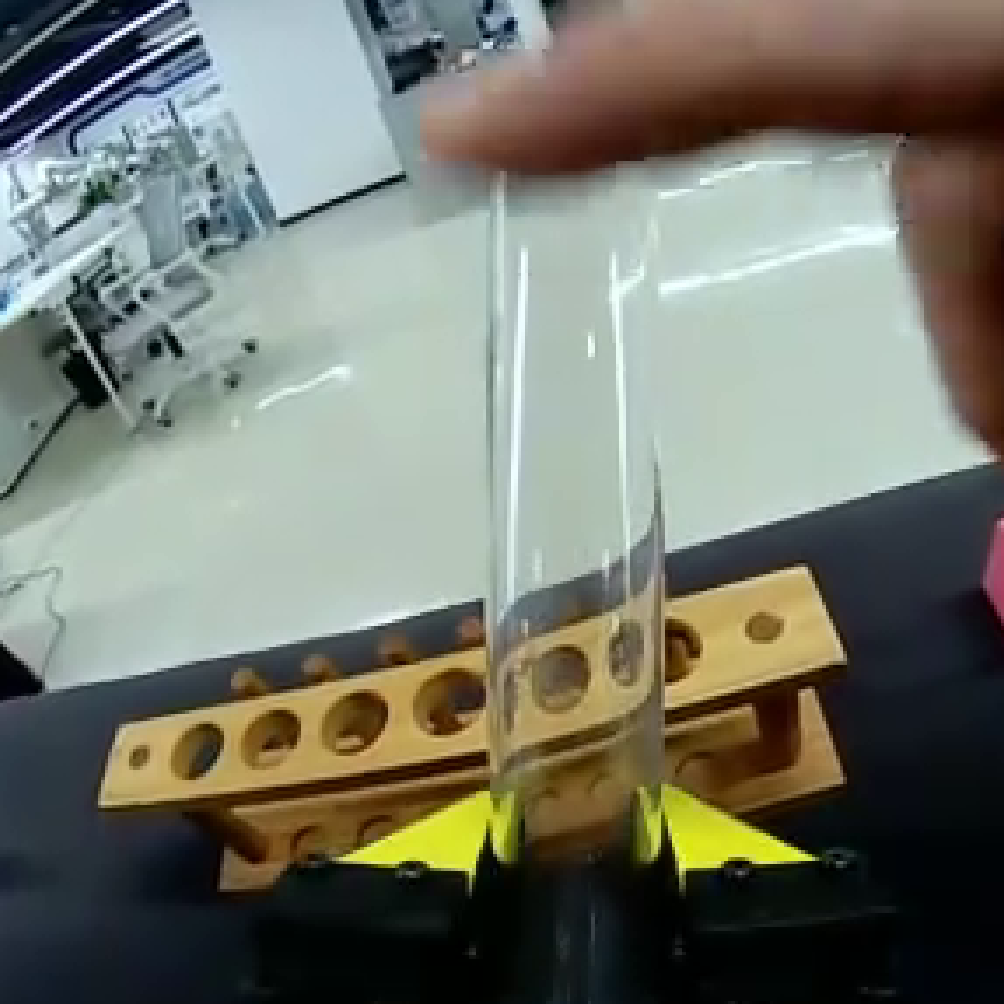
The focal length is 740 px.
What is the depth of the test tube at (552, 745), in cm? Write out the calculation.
Physical size: about 2.5 cm
Edges: (491, 745), (662, 745)
Apparent size = 662 - 491 = 171 px
Distance = focal length * physical size / apparent size = 740 * 2.5 / 171 = 10.8 cm
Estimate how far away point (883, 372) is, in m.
1.789
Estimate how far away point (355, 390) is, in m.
2.337
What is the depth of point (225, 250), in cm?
448.2
